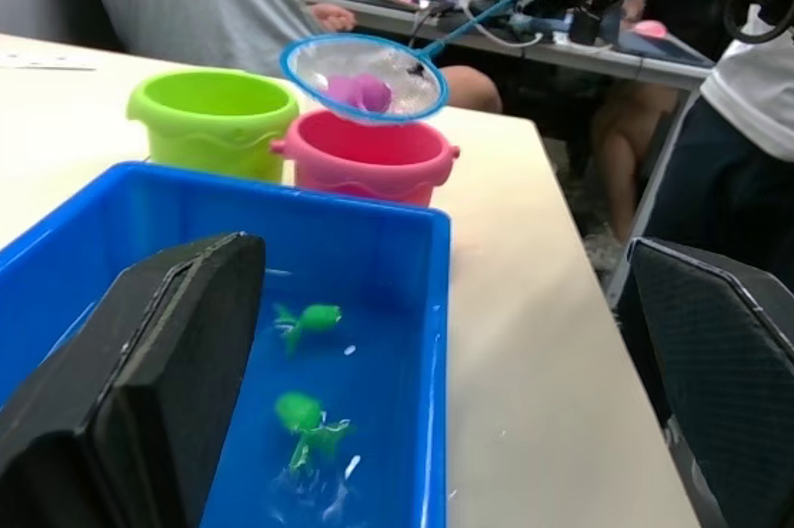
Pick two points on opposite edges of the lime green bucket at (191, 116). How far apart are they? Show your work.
Actual span ~ 10.2 cm
Edges: (129, 106), (284, 131)
Span in the image = sqrt((284 - 129)**2 + (131 - 106)**2) = 157 px
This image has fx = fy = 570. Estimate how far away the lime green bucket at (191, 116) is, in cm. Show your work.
Distance = focal length * actual span / span in the image = 570 * 10.2 / 157 = 37.0 cm
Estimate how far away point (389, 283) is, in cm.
33.3
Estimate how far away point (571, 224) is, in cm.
51.0
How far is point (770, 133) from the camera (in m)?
0.65
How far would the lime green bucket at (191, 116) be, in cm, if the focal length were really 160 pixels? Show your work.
Distance = focal length * actual span / span in the image = 160 * 10.2 / 157 = 10.4 cm
